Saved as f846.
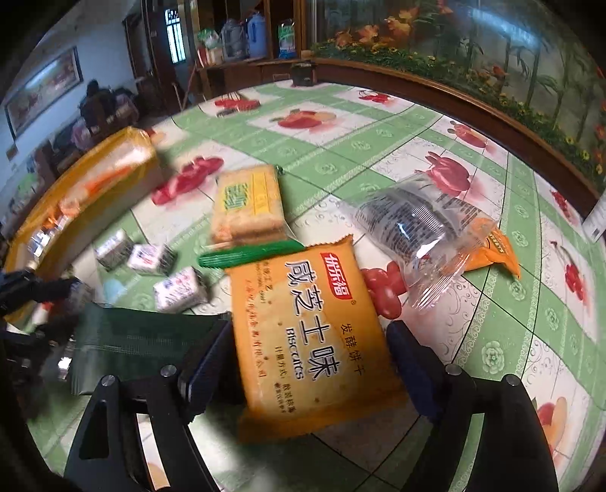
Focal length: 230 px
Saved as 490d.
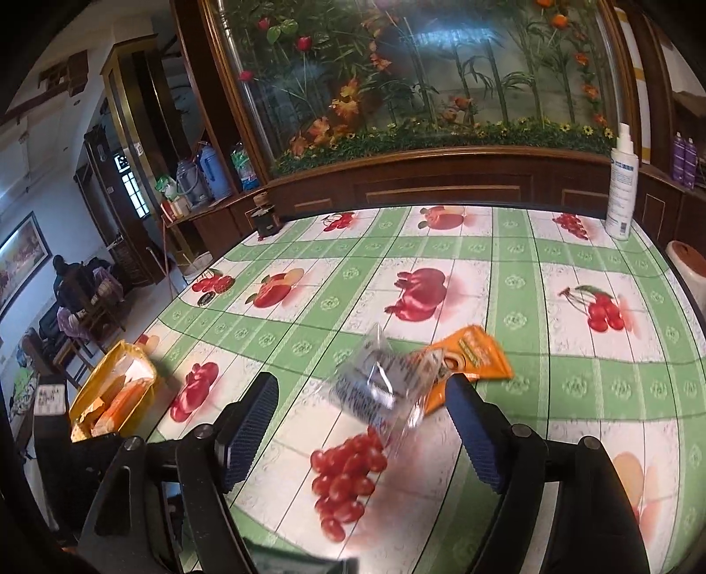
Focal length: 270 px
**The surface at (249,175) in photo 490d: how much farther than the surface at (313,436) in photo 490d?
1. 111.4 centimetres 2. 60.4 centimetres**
1

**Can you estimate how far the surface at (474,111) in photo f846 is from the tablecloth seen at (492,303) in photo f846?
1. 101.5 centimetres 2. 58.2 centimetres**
1

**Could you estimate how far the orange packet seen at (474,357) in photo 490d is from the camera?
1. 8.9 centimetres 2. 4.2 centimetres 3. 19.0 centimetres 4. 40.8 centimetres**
3

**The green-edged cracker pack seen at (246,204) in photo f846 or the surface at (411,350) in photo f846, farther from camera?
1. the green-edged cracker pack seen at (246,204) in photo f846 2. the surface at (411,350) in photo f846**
1

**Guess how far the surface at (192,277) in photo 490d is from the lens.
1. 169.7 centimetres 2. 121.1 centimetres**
1

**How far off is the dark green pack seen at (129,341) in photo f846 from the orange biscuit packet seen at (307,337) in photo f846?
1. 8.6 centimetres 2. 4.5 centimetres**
1

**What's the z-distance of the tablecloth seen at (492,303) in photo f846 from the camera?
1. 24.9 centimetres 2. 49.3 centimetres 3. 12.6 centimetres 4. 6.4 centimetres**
3

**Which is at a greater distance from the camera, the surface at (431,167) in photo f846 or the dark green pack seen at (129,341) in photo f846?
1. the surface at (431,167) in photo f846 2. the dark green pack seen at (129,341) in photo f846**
1

